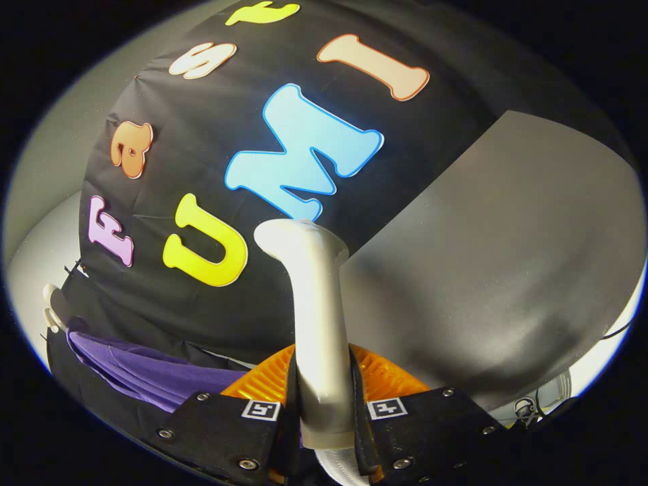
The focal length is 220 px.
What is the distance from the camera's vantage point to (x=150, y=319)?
0.767 meters

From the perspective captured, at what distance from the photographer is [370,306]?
271 millimetres

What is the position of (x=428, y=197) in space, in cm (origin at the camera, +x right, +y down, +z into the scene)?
(14.7, -7.5, 28.4)

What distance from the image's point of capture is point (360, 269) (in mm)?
329

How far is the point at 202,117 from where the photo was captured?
0.445m

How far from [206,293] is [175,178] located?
0.476 meters

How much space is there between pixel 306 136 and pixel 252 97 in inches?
7.85

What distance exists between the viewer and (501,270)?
15.3 cm

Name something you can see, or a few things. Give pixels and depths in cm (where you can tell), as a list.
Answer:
- garment steamer [316,316]: 11.9 cm
- purple clothes [153,374]

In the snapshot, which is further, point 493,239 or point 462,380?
point 493,239

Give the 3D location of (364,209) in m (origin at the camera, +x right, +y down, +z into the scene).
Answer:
(0.105, -0.101, 0.567)

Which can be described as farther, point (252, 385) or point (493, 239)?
point (493, 239)

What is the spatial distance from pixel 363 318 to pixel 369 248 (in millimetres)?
125

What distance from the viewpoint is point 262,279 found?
683mm

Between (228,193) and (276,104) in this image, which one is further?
(228,193)

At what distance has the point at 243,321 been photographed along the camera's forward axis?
75.6 cm

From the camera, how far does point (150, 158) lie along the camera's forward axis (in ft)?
1.606

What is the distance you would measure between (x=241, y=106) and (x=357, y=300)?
577 millimetres
